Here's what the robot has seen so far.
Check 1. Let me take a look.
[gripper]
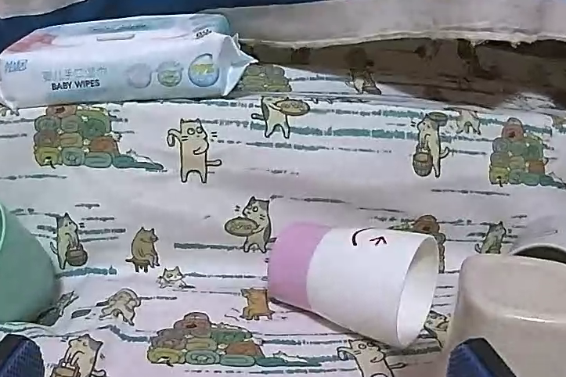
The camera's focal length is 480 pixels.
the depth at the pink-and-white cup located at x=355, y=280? The camera is 30.1 cm from the pink-and-white cup located at x=355, y=280.
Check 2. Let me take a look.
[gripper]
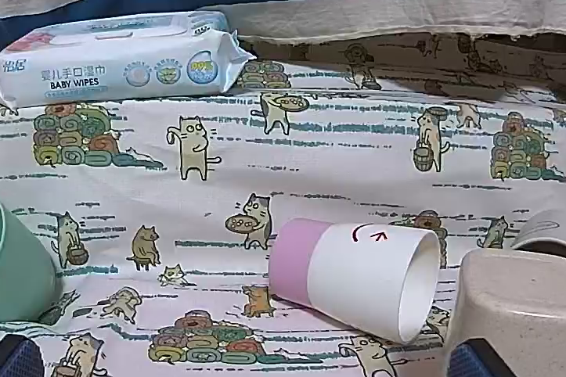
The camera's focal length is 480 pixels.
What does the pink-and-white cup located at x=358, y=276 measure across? About 7.0 cm.
